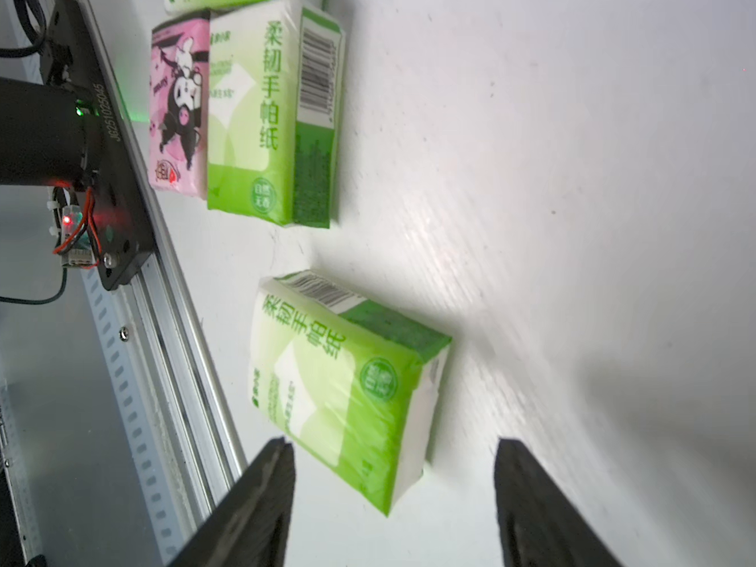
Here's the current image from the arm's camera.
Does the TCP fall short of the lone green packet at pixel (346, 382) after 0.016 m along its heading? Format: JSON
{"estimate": true}
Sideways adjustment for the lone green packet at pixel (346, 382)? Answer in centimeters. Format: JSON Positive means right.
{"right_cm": -1.3}
